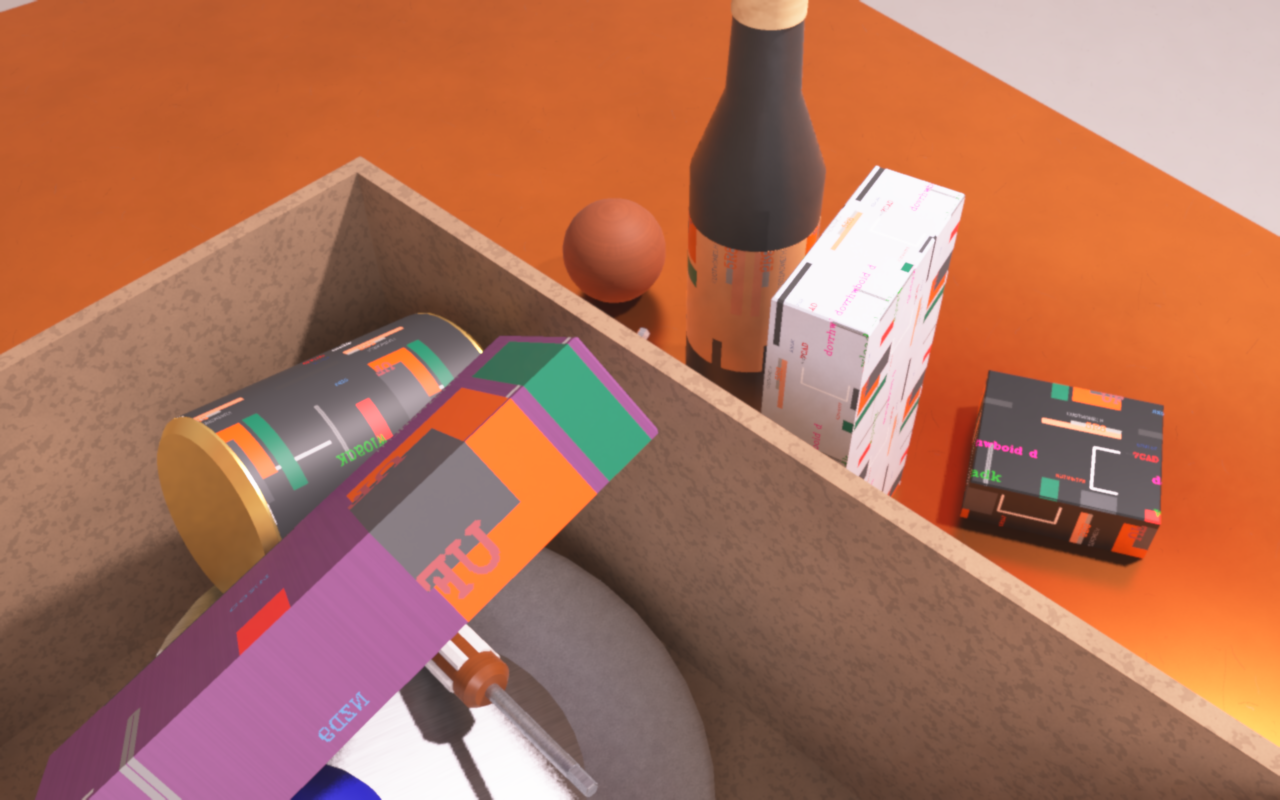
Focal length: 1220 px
In this photo, of the ball seen at (614,250) and the bottle seen at (751,197), the more distant one is the ball.
The straight-line distance between the box seen at (1066,464) and the bottle seen at (751,197) is 20cm.
The camera sees the screwdriver seen at (487,686) at a depth of 43cm.
The ball seen at (614,250) lies at a distance from the screwdriver seen at (487,686) of about 28cm.
